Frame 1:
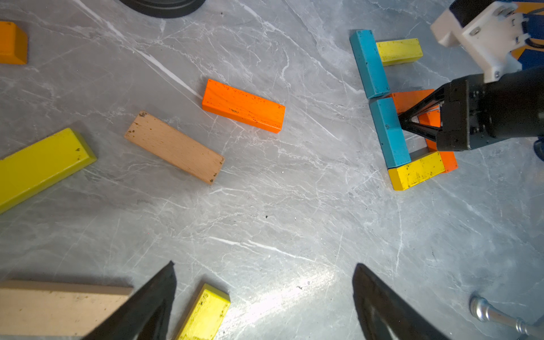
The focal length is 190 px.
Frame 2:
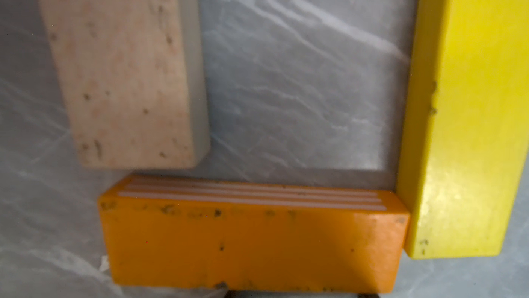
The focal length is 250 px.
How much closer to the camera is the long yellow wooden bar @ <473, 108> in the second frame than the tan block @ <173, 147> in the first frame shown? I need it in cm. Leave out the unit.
11.5

